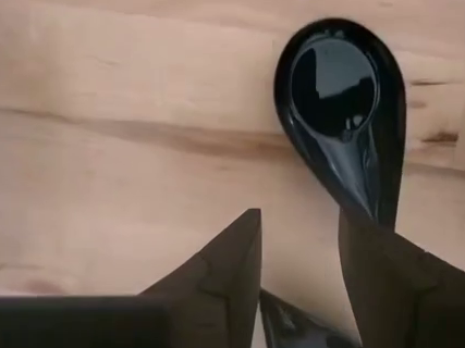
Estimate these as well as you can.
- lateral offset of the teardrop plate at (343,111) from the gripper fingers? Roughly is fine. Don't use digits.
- Right by twenty millimetres.
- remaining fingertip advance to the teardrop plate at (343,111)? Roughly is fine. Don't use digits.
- Forty-nine millimetres.
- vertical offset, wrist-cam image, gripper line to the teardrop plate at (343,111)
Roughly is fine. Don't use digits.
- Up by twenty-four millimetres.
